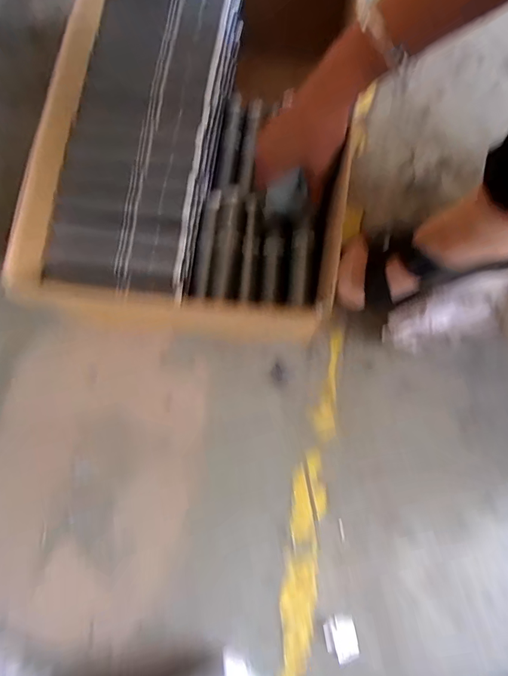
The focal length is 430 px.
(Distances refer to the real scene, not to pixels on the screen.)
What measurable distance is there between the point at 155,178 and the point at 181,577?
0.41 meters

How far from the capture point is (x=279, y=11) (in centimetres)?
51.8

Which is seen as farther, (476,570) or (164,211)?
(476,570)

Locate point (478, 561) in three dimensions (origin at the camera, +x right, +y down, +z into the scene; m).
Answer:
(0.242, 0.238, 0.482)

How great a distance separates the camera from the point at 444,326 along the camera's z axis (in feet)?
1.60

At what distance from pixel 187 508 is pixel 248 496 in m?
0.07

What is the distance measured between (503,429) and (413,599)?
207 millimetres

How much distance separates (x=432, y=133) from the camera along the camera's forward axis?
1.792 ft

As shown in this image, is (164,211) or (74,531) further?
(74,531)

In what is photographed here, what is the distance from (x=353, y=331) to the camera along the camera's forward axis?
0.51 m

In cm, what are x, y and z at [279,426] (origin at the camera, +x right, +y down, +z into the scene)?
(3.1, 10.2, 52.2)

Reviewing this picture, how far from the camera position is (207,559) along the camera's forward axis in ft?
1.61

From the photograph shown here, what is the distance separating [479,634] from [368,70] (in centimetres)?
55.4

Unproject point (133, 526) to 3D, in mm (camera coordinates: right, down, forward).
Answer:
(-131, 204, 502)

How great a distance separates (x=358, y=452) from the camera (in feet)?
1.66

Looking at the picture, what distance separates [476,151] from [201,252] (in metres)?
0.38

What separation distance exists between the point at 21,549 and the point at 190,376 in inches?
9.67

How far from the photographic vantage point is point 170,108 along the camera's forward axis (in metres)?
0.42

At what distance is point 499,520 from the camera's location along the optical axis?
48.6cm

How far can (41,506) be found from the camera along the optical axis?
50.0cm
